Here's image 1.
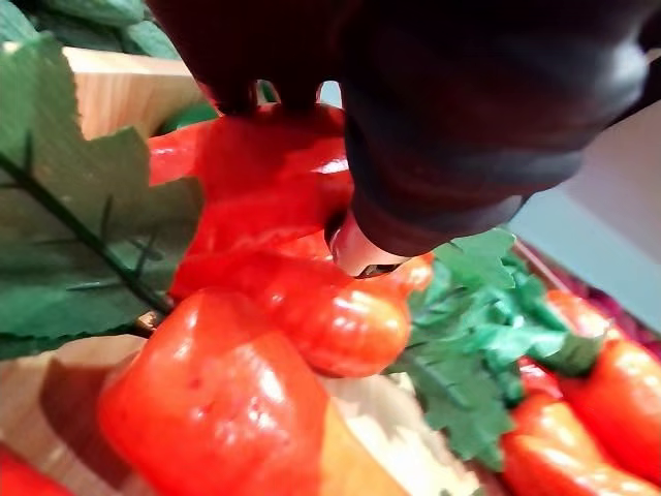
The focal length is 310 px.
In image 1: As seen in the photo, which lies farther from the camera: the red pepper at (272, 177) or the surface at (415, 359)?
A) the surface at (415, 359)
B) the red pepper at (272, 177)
A) the surface at (415, 359)
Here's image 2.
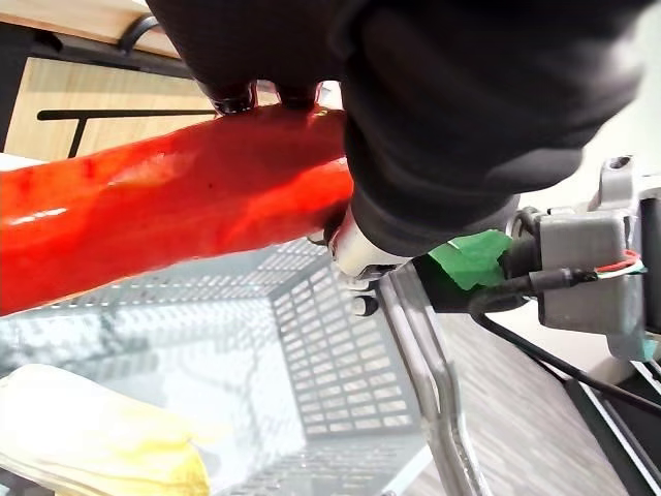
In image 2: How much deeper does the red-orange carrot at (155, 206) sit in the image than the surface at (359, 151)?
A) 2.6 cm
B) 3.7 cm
A) 2.6 cm
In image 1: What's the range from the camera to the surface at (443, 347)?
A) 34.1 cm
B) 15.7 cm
B) 15.7 cm
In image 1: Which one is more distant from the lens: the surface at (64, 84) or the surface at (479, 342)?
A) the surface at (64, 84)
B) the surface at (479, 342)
B) the surface at (479, 342)
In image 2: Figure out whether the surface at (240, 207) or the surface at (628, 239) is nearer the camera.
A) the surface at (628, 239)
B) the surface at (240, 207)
B) the surface at (240, 207)
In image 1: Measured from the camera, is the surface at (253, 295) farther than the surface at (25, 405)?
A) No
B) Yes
B) Yes
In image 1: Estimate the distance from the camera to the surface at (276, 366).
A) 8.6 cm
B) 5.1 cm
A) 8.6 cm
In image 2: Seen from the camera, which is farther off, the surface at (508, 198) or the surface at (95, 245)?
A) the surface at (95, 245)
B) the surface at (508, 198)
A) the surface at (95, 245)
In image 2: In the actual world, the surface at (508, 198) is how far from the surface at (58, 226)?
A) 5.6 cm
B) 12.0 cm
B) 12.0 cm
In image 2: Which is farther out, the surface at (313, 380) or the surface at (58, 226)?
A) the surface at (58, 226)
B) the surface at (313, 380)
B) the surface at (313, 380)
